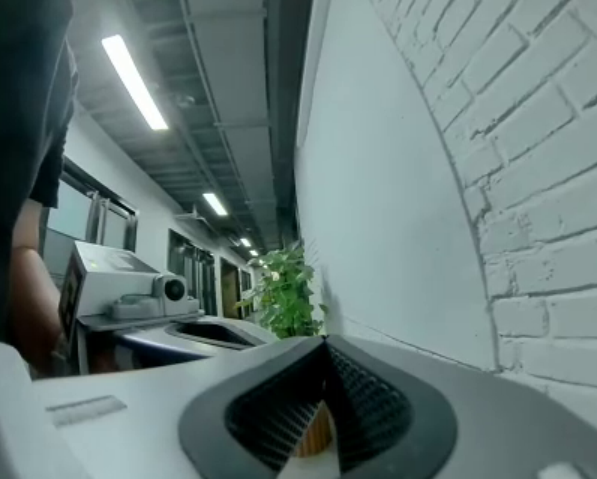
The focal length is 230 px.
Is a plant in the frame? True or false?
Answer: true
